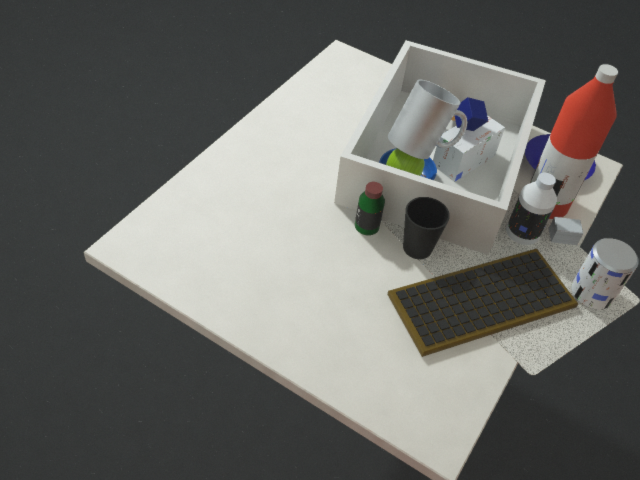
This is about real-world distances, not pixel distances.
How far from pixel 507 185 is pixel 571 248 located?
194mm

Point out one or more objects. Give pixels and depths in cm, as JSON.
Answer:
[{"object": "bottle", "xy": [532, 210], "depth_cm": 122.1}]

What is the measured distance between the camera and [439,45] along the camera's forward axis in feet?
10.739

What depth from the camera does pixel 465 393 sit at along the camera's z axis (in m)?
1.078

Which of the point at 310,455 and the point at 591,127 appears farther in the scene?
the point at 310,455

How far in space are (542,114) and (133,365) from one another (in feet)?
6.531

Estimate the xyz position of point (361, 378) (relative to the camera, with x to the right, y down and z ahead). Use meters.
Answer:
(0.064, 0.215, 1.081)

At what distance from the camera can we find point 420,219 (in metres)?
1.246

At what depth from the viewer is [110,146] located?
8.724ft

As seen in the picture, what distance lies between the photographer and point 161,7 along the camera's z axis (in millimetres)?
3301

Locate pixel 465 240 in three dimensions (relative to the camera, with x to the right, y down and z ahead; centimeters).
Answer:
(26.2, 0.1, 125.8)

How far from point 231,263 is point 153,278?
0.134 meters

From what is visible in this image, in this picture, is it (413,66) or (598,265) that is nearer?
(598,265)

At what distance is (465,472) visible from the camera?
1.926 metres

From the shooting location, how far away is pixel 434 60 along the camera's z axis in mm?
1470

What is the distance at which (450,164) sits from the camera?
1.361 m

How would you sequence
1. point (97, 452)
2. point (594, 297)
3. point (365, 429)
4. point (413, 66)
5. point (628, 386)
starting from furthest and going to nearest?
point (628, 386)
point (97, 452)
point (413, 66)
point (594, 297)
point (365, 429)

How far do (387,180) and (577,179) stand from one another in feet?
1.138
